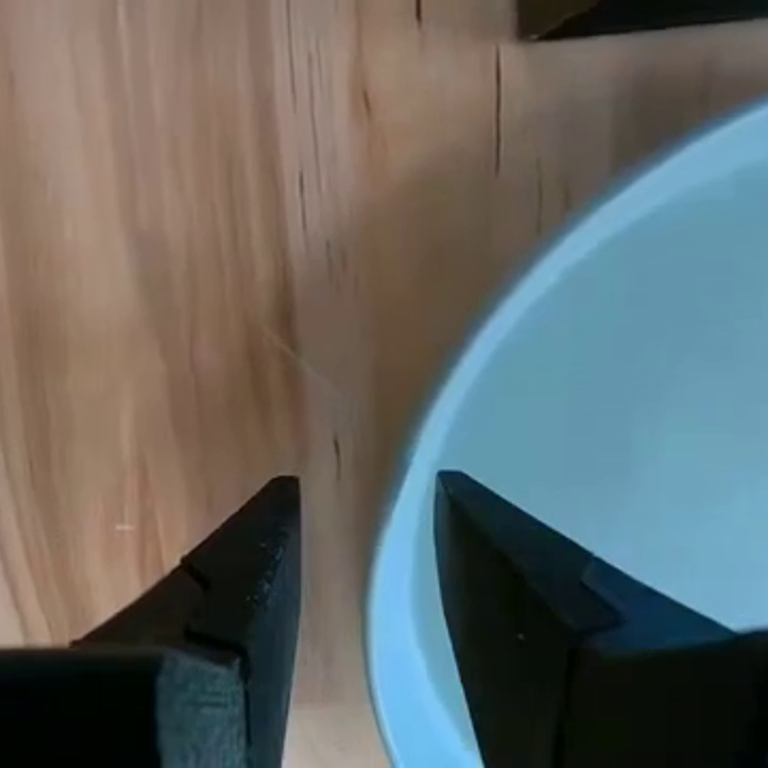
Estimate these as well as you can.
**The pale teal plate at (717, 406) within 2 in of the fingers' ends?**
No.

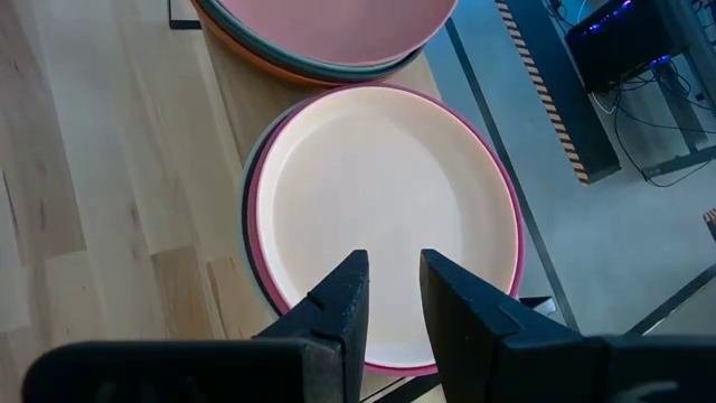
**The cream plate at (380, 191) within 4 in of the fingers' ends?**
No.

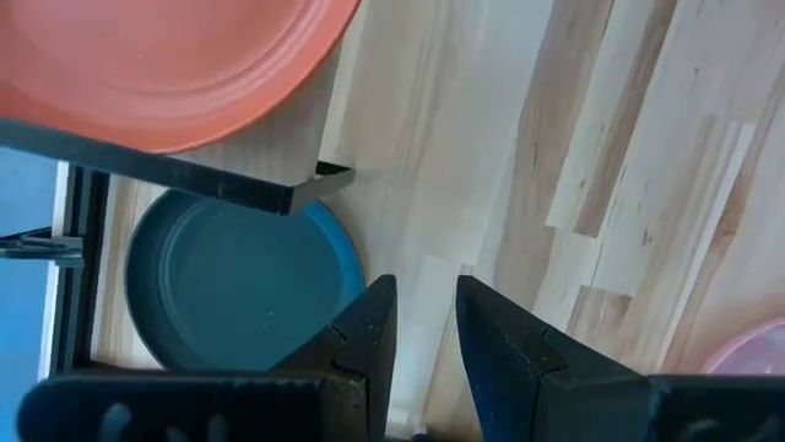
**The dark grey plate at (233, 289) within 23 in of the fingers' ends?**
Yes.

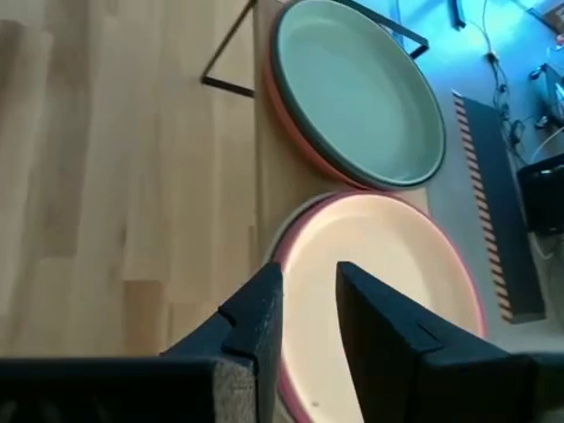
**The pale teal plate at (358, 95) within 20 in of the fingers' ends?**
Yes.

